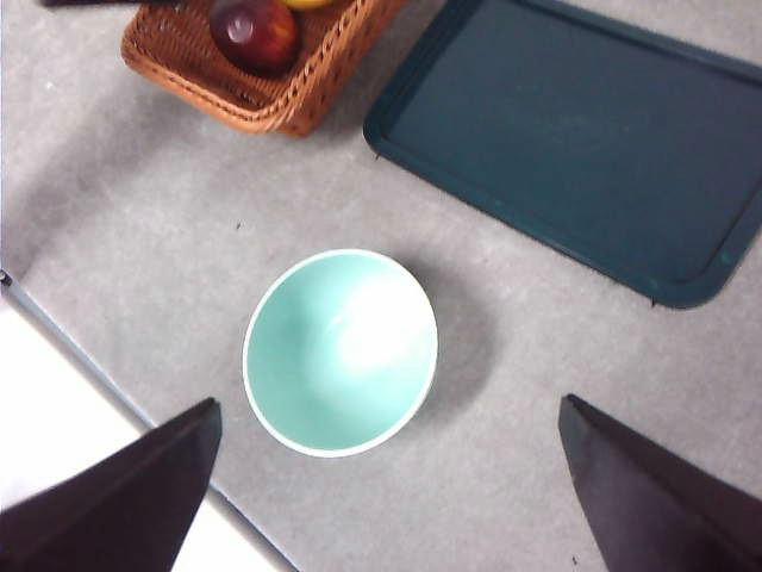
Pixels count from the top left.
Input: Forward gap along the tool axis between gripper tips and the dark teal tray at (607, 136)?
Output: About 26.5 cm.
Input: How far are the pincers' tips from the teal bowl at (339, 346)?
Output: About 25.1 cm.
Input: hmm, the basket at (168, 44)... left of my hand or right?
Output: Left.
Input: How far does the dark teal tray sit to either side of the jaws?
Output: Right: 14.4 cm.
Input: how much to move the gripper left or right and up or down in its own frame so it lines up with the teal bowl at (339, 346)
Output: Left: 3.5 cm, down: 10.2 cm.
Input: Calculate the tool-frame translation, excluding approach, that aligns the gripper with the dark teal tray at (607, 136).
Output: Right: 14.4 cm, up: 3.4 cm.
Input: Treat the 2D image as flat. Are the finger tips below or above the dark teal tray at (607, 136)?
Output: Below.
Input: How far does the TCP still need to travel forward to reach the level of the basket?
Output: About 39.5 cm.
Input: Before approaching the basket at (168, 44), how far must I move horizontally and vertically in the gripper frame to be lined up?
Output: Left: 18.7 cm, up: 9.6 cm.
